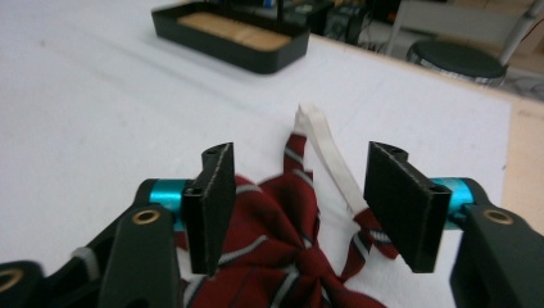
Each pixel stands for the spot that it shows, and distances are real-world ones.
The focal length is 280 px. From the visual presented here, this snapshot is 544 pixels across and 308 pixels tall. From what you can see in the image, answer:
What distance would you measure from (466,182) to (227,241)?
4.43 inches

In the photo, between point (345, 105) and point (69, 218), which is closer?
point (69, 218)

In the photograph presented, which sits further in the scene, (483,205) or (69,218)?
(69,218)

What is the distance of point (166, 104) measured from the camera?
255mm

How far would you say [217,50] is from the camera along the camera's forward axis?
0.321 metres

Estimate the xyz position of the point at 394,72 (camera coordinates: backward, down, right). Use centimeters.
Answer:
(-32.6, -9.7, 14.5)

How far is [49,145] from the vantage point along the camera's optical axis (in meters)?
0.208

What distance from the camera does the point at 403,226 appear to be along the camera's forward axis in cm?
7.9

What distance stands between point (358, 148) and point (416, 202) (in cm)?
15.1

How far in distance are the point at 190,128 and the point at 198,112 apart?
25 millimetres

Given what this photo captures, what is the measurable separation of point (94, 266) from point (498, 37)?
197.5 cm

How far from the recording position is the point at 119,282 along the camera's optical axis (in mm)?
46

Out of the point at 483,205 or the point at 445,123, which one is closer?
the point at 483,205

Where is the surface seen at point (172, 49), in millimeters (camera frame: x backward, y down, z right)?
(-348, -132, -124)

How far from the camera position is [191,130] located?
22.9 centimetres

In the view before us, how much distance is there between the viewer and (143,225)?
61 millimetres

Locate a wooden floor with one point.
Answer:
(227, 35)

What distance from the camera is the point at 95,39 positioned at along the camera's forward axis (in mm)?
364
